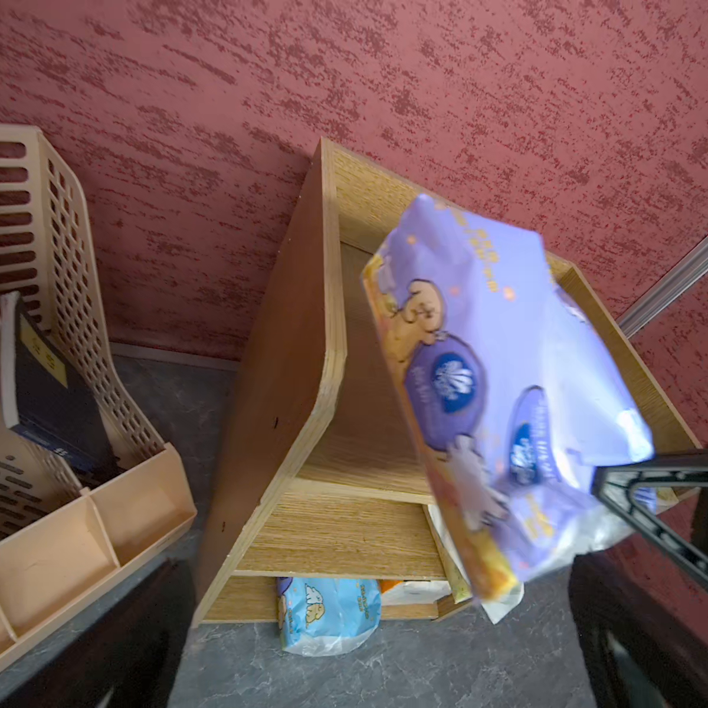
1. Tell me whether the blue pack at 325,610 is above or below the gripper axis in the wrist view, and how far. Round it.
34 centimetres down.
2. How far forward until the jaws are level with the blue pack at 325,610? Round it.
20 centimetres.
3. Does the blue pack at 325,610 appear on the left or right relative to the tool tip?
Left.
